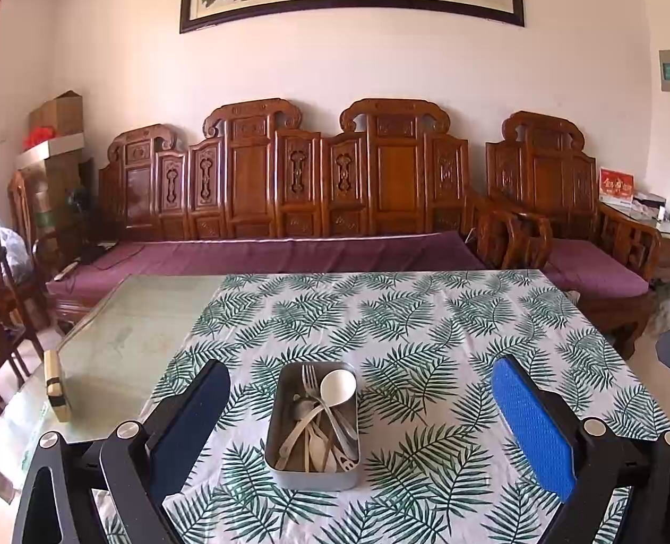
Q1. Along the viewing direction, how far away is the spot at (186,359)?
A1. 24.1 inches from the camera.

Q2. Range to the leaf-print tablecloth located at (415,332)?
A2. Estimated at 26.2 inches.

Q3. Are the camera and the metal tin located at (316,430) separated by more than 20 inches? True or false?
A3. false

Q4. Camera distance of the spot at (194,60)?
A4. Depth: 53.2 inches.

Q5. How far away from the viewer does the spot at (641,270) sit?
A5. 39.6 inches.

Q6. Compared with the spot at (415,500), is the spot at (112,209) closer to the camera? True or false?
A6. false

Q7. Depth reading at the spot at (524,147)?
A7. 53.3 inches, roughly.

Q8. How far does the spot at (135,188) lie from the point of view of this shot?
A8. The camera is 62.5 inches from the spot at (135,188).

